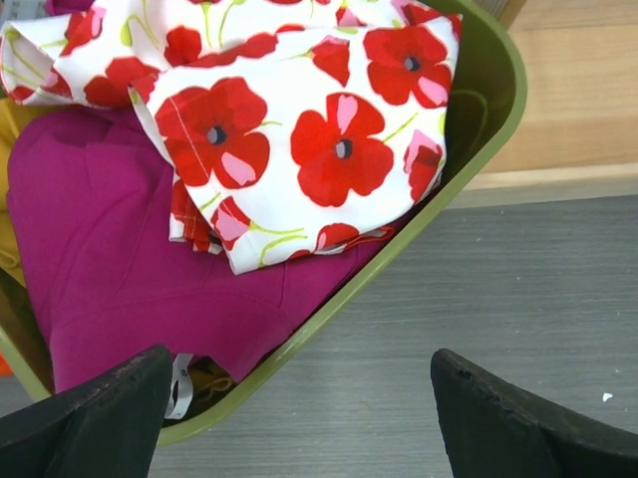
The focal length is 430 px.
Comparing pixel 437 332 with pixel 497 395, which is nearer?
pixel 497 395

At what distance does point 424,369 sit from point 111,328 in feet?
0.93

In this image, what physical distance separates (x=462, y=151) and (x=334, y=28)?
155mm

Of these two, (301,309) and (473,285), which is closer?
(301,309)

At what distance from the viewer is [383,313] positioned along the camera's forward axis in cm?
40.1

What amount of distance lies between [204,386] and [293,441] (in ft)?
0.60

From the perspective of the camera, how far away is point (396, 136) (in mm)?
235

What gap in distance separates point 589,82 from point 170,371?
540 mm

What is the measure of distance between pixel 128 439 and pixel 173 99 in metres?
0.16

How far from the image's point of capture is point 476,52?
1.059ft

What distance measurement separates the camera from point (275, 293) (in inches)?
8.52

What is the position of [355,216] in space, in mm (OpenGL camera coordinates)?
(20, 12, -238)

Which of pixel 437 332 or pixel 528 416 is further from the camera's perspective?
pixel 437 332

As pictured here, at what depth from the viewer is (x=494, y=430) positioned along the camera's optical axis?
0.290 ft

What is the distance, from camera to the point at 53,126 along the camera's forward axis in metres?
0.27

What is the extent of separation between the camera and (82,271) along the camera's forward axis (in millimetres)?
210

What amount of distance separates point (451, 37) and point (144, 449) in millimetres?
267

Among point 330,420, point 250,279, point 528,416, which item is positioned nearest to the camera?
point 528,416

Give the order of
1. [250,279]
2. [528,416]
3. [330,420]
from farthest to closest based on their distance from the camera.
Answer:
[330,420], [250,279], [528,416]

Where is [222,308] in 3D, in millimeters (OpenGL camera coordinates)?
(-46, -33, -204)

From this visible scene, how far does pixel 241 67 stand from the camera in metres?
0.22

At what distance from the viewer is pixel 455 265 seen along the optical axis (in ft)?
1.37

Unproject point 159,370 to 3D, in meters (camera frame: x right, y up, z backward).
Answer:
(-0.044, -0.037, -0.118)
